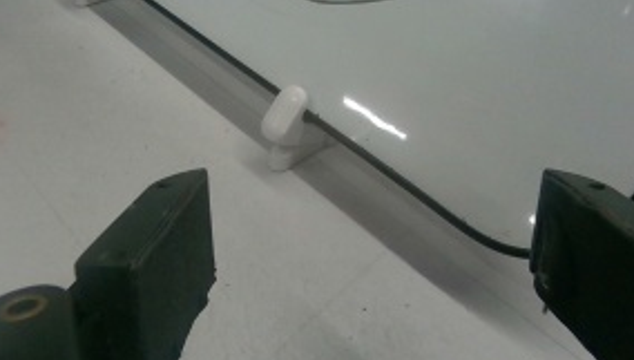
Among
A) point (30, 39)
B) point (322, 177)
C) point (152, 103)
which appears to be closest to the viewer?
point (322, 177)

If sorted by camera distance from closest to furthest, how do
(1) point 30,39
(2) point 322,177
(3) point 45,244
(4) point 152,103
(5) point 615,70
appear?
(5) point 615,70 < (3) point 45,244 < (2) point 322,177 < (4) point 152,103 < (1) point 30,39

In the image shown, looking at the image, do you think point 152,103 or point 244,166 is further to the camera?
point 152,103

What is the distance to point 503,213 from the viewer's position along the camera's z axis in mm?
148

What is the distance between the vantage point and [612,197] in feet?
0.262

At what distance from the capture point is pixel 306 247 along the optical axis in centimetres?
17.9

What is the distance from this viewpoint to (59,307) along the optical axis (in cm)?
6.4

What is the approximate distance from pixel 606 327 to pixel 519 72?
0.304 feet

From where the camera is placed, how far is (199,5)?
217mm

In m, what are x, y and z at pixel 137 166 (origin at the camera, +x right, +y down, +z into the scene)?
(-0.073, -0.006, 0.200)

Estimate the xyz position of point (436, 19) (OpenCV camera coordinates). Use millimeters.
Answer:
(40, -54, 162)

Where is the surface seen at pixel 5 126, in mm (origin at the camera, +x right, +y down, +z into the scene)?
(-133, -23, 210)

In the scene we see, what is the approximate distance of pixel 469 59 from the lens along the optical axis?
0.156 m

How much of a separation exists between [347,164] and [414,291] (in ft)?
0.205

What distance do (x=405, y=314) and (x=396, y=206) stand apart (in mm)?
45

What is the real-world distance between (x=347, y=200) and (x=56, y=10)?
0.667 ft

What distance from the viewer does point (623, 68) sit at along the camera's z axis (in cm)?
13.4

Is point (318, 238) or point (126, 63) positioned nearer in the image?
point (318, 238)

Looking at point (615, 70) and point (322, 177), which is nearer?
point (615, 70)

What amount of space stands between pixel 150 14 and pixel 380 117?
172 mm

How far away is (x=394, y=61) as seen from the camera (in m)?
0.169

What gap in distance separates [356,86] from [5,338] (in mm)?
138

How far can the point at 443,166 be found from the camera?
0.519ft
